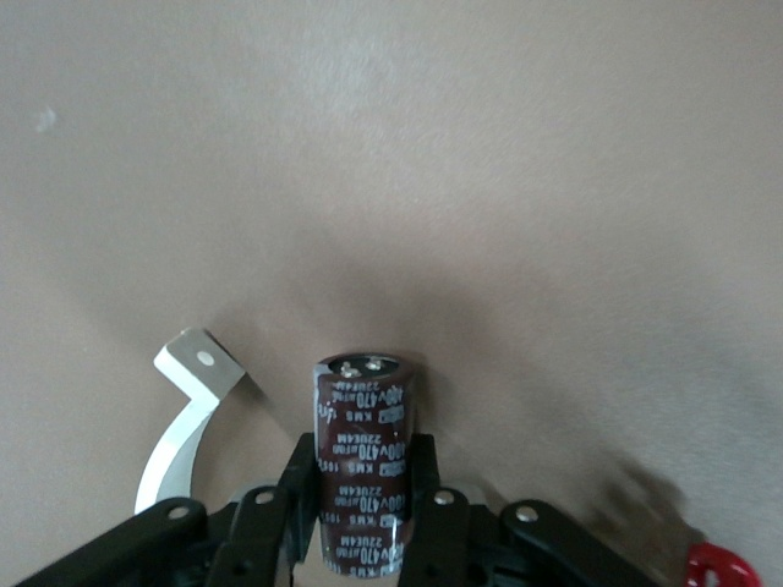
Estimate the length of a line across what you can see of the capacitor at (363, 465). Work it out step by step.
Real size: about 2.5 cm
Endpoints: (318, 465), (406, 465)
Size in pixels = 406 - 318 = 88 px
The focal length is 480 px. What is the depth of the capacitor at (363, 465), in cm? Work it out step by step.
Distance from the camera = focal length * real size / size in pixels = 480 * 2.5 / 88 = 13.6 cm
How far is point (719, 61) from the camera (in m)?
0.132
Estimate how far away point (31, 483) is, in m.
0.197
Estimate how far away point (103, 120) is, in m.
0.164
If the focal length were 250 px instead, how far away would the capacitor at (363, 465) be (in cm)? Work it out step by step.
Distance from the camera = focal length * real size / size in pixels = 250 * 2.5 / 88 = 7.1 cm
